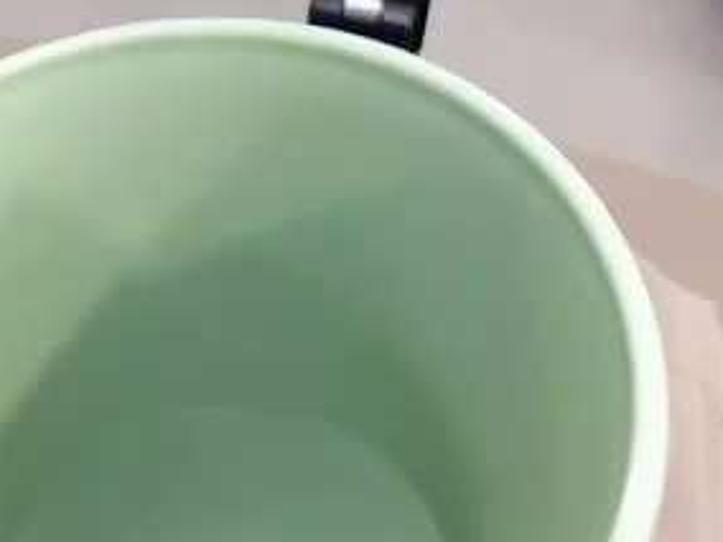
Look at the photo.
Q1. Tell which is farther away: pixel <21, 179> or pixel <719, 222>.
A1. Pixel <719, 222>

Q2. Looking at this photo, what's the depth of pixel <176, 82>?
A2. About 0.118 m

Q3. Taking pixel <306, 192> as the closer one, how much farther is pixel <204, 464>?
A3. About 0.031 m

Q4. what depth is pixel <136, 492> at
A4. About 0.154 m

